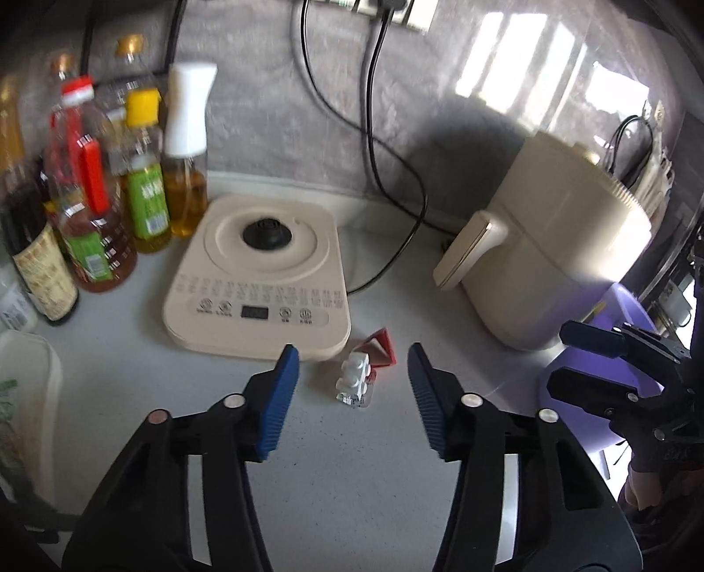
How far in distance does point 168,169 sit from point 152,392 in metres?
0.23

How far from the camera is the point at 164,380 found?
0.17 m

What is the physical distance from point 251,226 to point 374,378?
208 mm

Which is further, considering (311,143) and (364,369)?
(311,143)

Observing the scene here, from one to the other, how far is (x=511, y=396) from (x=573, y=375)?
21.1 centimetres

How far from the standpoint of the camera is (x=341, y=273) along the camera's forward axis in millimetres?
285

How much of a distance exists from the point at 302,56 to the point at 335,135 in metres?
0.12

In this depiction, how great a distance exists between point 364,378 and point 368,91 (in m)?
0.31

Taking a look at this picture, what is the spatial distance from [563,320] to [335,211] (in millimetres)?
345

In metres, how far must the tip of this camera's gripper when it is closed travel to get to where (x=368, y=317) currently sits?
0.16

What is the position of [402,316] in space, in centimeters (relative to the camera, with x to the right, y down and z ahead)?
(5.9, 3.8, 30.6)

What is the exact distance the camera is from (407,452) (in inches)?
7.64

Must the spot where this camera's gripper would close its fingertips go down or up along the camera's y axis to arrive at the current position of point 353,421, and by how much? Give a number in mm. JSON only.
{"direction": "down", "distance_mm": 81}

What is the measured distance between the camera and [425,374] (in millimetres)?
93

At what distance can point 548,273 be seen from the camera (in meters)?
0.24

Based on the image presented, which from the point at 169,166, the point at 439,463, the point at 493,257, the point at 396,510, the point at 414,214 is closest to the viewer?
the point at 396,510

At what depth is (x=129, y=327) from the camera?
0.626 ft

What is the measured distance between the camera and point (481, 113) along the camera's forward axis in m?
0.29

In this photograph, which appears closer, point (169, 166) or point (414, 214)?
point (169, 166)

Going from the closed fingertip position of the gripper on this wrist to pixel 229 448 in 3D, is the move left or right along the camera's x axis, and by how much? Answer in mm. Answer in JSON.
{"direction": "left", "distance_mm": 31}

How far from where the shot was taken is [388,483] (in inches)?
6.73

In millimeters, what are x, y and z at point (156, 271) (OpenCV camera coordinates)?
(-216, -13, 244)

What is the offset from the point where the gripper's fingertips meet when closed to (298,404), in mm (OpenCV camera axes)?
(-43, 65, 72)

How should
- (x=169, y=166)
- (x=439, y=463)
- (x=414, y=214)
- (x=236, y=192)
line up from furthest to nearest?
(x=414, y=214) → (x=236, y=192) → (x=169, y=166) → (x=439, y=463)

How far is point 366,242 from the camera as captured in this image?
1.274 feet

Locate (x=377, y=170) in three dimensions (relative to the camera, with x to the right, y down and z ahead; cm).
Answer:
(3.7, -15.6, 35.3)
